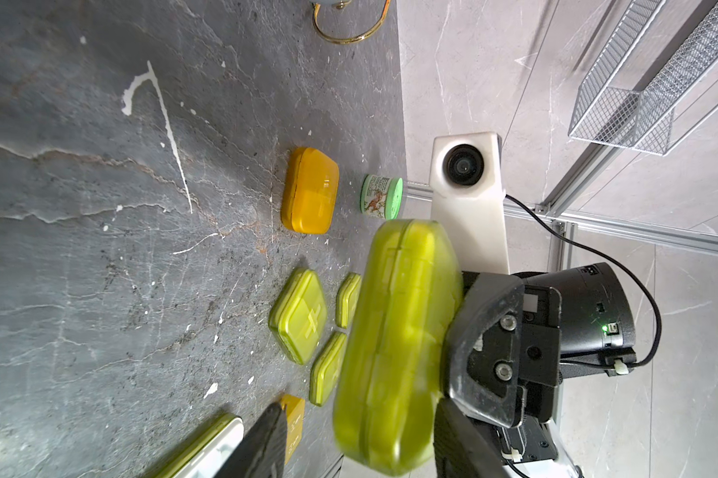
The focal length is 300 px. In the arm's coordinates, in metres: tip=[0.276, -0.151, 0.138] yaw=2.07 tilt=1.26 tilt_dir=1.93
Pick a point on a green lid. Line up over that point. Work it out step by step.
Green lid: at (395, 188)
Spot straight below the gripper: (85, 326)
Offset right in the picture ≈ 0.366 m
Offset up in the picture ≈ -0.081 m (as if seen from straight overhead; perspective puts the point's pixel above the landing spot)
Picture right, in the arm's axes = (cos(yaw), sin(yaw)) = (cos(2.07), sin(2.07)) = (-0.479, 0.878)
Picture up, in the arm's axes = (-sin(yaw), cos(yaw)) = (-0.878, -0.479)
Move = offset right * picture right + offset up * picture up = 0.366 * (-0.479, 0.878) + (-0.081) * (-0.878, -0.479) = (-0.104, 0.360) m
New position = tip + move = (0.276, -0.151) + (-0.104, 0.360) = (0.172, 0.209) m
Length of the move = sqrt((-0.104)^2 + 0.360^2) = 0.375 m
Lined up to begin with (within 0.02 m)? 0.375 >= 0.02, so no
